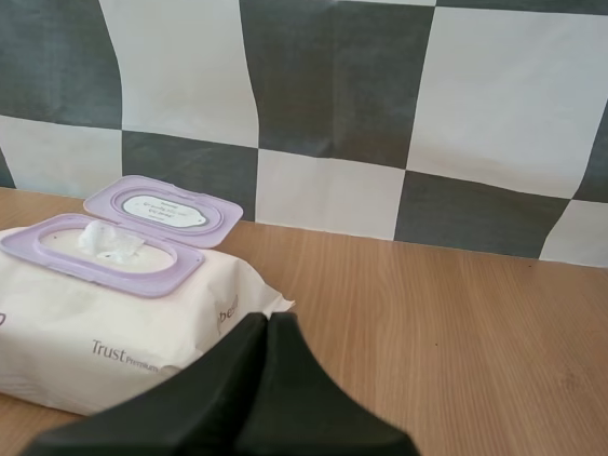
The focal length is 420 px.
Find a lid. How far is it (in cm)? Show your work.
Pixel: (149, 206)
Edge pixels: (100, 192), (230, 229)
Span in pixels = √((230 - 100)² + (229 - 192)²) = 135 px
Physical span ≈ 11.1 cm
Distance = focal length × physical span / span in pixels = 420 × 11.1 / 135 = 34.5 cm
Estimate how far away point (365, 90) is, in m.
0.37
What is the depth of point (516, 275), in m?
0.43
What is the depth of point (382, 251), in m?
0.44
